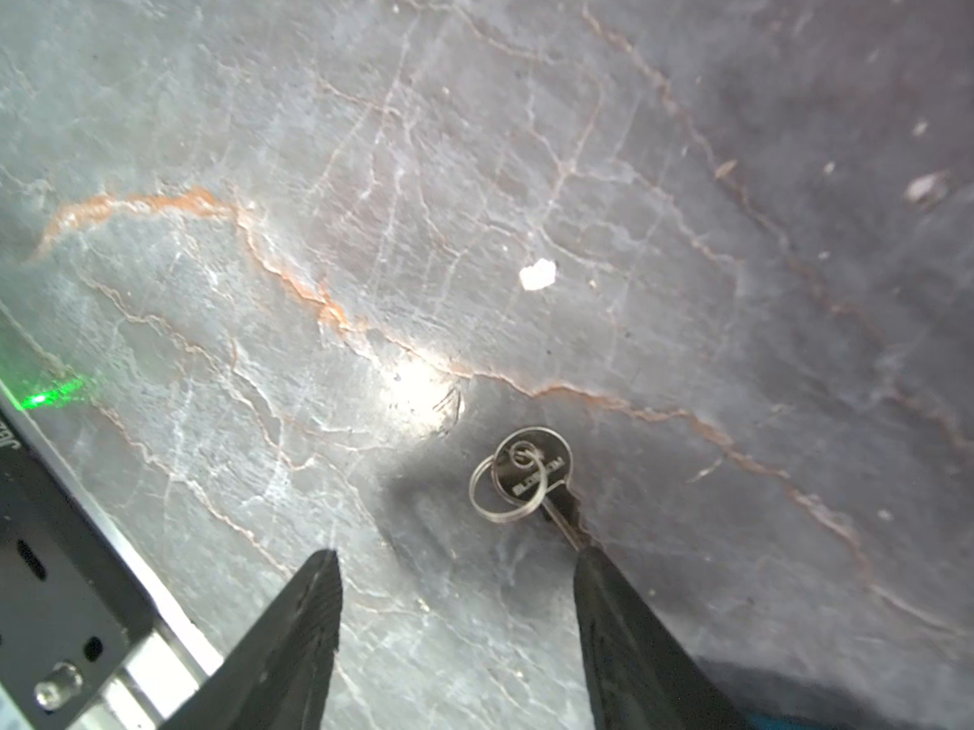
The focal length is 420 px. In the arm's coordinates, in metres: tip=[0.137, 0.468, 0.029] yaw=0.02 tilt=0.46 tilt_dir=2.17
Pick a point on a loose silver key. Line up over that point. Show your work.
Loose silver key: pixel (532, 477)
Where the gripper would land: (469, 542)
Error right in the picture ~ 0.016 m
Error up in the picture ~ 0.019 m
Picture right, in the arm's axes = (cos(yaw), sin(yaw)) = (cos(0.02), sin(0.02)) = (1.000, 0.020)
Picture up, in the arm's axes = (-sin(yaw), cos(yaw)) = (-0.020, 1.000)
Move = error right * picture right + error up * picture up = 0.016 * (1.000, 0.020) + 0.019 * (-0.020, 1.000) = (0.016, 0.019) m
Target = tip + move = (0.137, 0.468) + (0.016, 0.019) = (0.153, 0.487) m
Distance to move = sqrt(0.016**2 + 0.019**2) = 0.025 m
Already lined up (within 0.02 m)? 0.025 >= 0.02, so no
